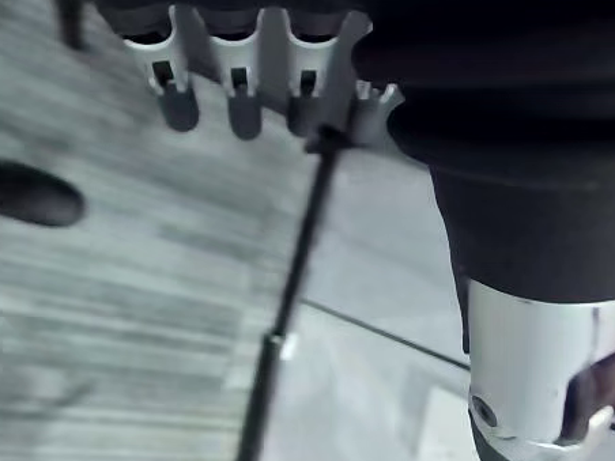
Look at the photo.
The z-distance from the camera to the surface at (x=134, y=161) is 0.545 meters.
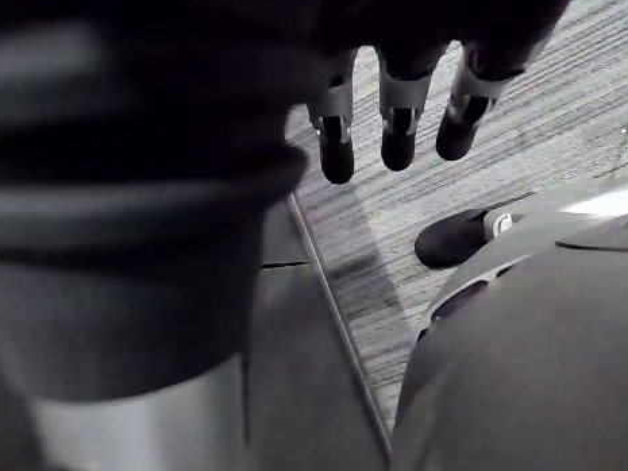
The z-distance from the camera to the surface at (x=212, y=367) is 0.065 meters.
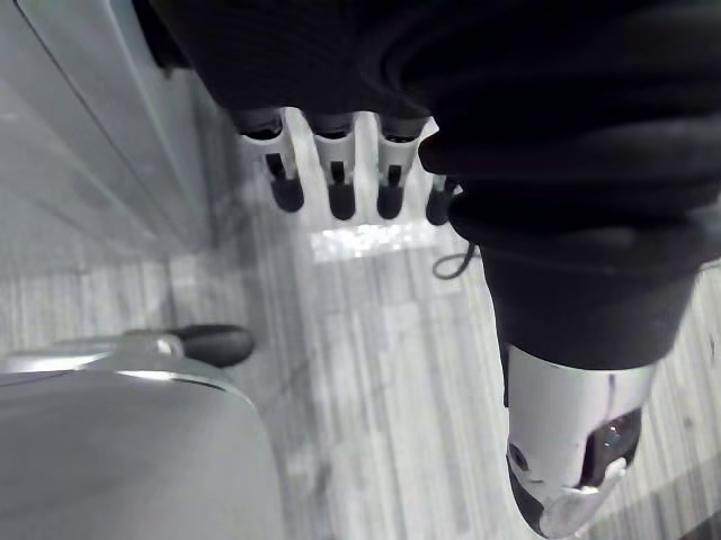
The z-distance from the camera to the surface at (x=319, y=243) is 0.614 meters.
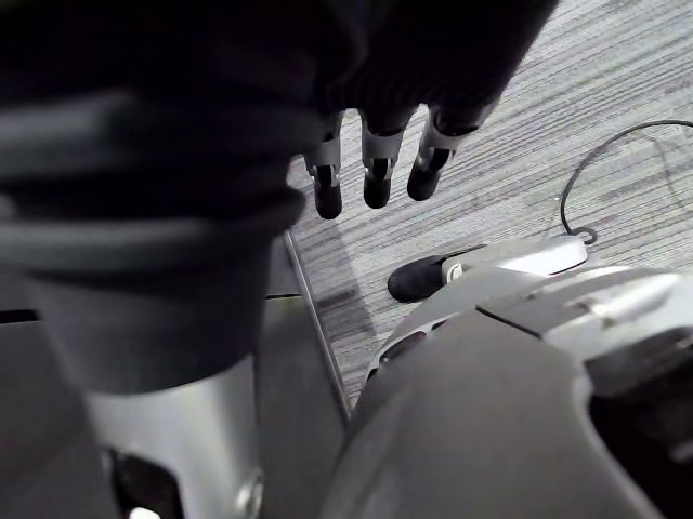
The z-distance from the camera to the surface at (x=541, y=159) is 0.552 meters.
